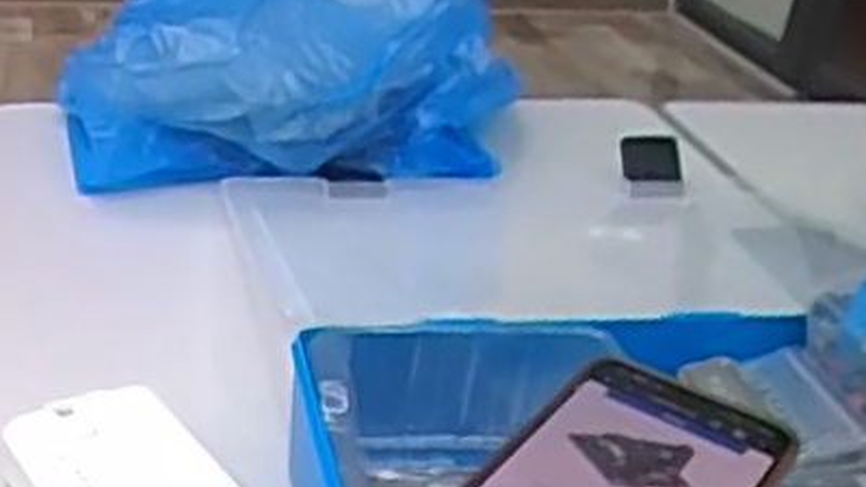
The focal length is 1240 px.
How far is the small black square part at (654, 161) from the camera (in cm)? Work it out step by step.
Endpoints: (620, 158), (680, 158)
Real span: about 3.7 cm
Apparent span = 680 - 620 = 60 px
Depth = focal length * real span / apparent span = 1240 * 3.7 / 60 = 76.5 cm
